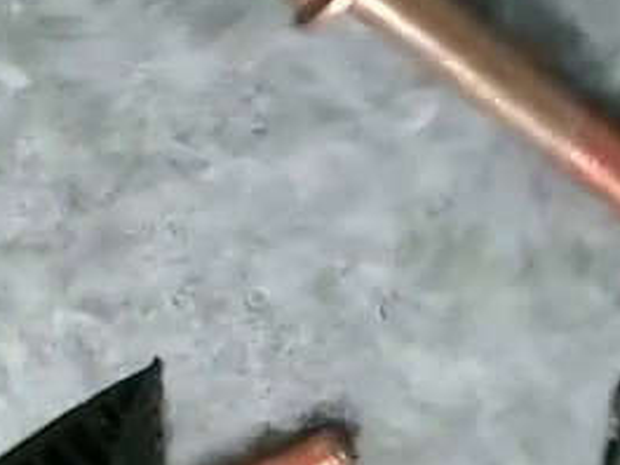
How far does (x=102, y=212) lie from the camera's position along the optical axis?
0.170 m

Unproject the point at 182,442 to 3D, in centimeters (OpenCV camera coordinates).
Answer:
(-2.3, 3.9, 19.3)

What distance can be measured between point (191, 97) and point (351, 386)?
0.059 m

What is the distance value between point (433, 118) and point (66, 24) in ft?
0.184

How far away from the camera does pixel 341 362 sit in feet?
0.598

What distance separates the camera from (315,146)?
0.534 ft

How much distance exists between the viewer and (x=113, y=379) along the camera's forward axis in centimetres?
18.6

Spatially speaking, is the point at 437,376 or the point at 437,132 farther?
the point at 437,376

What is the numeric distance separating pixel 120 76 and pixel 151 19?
0.40 inches

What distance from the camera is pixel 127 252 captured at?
173mm

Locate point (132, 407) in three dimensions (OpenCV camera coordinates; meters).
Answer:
(-0.020, 0.020, 0.120)

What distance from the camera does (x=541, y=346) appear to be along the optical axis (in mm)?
179

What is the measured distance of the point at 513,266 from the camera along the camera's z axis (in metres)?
0.172

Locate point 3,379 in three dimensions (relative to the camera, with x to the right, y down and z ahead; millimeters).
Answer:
(-55, 27, 187)

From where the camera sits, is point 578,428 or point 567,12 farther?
point 578,428

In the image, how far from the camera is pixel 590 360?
0.590ft

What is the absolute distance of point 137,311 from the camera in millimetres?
179

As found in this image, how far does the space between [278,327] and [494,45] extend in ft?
0.196

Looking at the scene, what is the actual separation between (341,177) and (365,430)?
50 mm

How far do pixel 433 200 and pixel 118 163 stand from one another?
1.95 inches

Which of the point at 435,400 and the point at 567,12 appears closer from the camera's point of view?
the point at 567,12
